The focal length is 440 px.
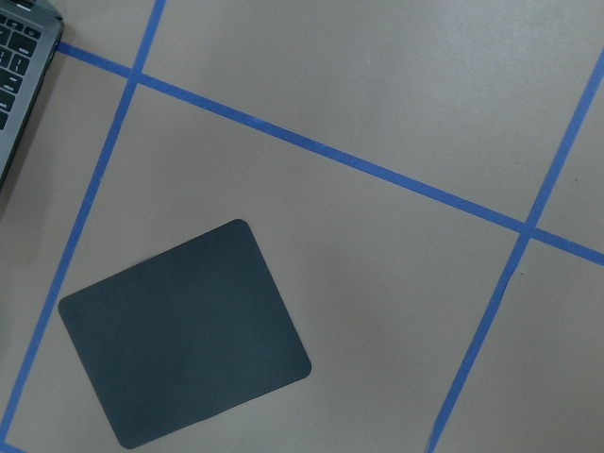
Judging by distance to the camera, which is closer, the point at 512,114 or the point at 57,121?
the point at 512,114

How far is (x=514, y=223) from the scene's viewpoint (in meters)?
0.394

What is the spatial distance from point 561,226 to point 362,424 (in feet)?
0.848

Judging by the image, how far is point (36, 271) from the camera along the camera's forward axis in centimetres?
43.1

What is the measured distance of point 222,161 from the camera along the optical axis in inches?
16.20

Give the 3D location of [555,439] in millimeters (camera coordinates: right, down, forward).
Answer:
(235, 199, 401)

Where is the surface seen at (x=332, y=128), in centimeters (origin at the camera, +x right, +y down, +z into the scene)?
(2.8, -8.9, 40.2)

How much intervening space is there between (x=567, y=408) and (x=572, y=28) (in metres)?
0.343

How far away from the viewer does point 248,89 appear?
40.6cm

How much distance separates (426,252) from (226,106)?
23.0cm

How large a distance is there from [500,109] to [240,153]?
240 millimetres

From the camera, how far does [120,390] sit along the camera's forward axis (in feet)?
1.409

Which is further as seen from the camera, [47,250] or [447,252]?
[47,250]

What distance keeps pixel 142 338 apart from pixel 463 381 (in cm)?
30.9

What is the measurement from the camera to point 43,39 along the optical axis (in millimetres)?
411

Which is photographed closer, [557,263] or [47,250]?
[557,263]

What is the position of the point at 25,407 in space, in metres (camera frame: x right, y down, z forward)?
(-0.281, 0.185, 0.439)

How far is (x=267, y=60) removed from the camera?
1.325 ft

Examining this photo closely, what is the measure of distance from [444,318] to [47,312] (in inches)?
15.21

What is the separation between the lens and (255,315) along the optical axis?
1.364 ft

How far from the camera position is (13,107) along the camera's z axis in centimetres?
41.6
